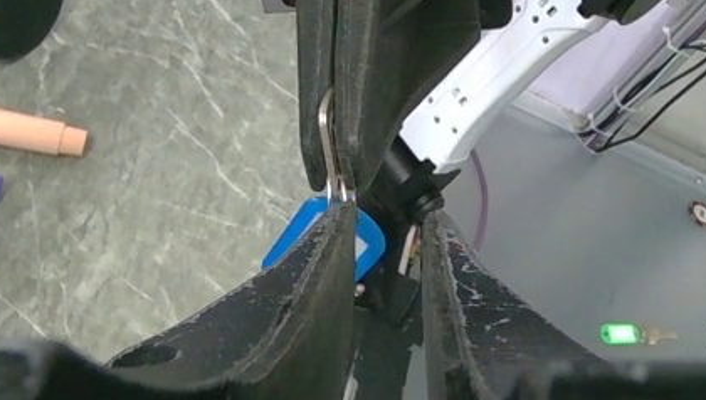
How far into the scene is point (533, 14), counting from the camera?
A: 1278 mm
B: 846 mm
C: 560 mm
D: 371 mm
C
How far is point (679, 158) from me, looking through this camera?
A: 1725 mm
B: 565 mm
C: 323 mm
D: 987 mm
D
Between point (15, 167) and point (331, 34), which is at greater depth?
A: point (15, 167)
B: point (331, 34)
A
Order point (246, 263) and point (437, 308) by distance to the camera: which is closest?
A: point (246, 263)
B: point (437, 308)
B
Camera distance of point (338, 46)?
A: 151 mm
B: 94 mm
A
Find the real distance, not the image one, between point (15, 167) and point (437, 308).
A: 1420 mm
B: 669 mm
C: 315 mm
B
